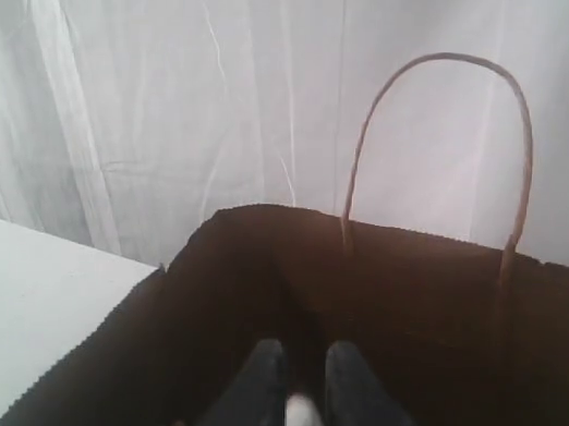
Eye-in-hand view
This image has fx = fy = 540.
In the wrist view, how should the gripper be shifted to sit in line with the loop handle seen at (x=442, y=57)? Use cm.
Right by 13.3 centimetres, up by 5.5 centimetres.
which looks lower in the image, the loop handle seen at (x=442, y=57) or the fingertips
The fingertips.
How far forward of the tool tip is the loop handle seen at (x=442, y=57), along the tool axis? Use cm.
42.4 centimetres.
